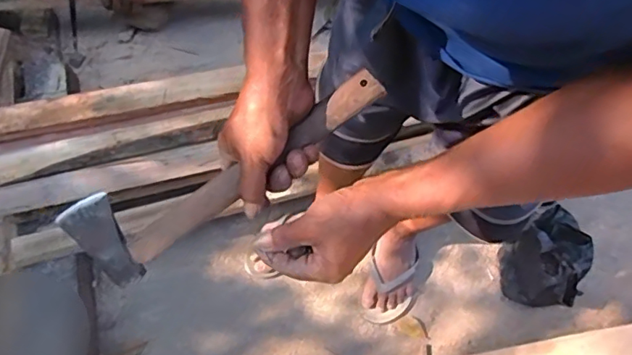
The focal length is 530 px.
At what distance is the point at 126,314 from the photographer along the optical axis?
3.713ft

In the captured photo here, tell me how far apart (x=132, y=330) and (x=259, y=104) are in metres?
0.828

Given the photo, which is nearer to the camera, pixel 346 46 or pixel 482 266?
pixel 346 46

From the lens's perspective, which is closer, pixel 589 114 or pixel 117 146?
pixel 589 114

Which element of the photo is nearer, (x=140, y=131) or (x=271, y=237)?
(x=271, y=237)

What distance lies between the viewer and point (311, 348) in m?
1.110

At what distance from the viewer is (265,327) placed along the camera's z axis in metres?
1.126

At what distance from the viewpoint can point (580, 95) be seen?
379 millimetres

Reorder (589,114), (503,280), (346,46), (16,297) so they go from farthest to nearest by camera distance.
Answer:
(503,280) → (16,297) → (346,46) → (589,114)

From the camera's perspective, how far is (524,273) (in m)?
1.122

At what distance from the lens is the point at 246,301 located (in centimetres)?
114.9

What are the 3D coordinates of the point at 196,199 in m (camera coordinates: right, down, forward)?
(-0.118, 0.022, 0.525)

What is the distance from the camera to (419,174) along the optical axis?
45.1 cm

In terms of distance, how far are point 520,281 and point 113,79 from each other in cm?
109.3

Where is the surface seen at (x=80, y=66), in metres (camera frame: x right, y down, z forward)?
(-0.609, -0.288, 1.377)

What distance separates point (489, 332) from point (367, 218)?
79.6 centimetres

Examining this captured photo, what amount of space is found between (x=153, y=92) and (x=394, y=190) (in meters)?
0.769

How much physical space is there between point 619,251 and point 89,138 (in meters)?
1.188

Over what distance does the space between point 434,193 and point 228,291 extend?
31.98 inches

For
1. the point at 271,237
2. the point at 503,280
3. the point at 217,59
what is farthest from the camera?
the point at 217,59

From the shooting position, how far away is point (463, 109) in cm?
61.2

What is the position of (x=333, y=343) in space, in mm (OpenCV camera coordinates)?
(37, 349, 1115)

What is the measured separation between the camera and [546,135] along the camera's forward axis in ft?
1.242
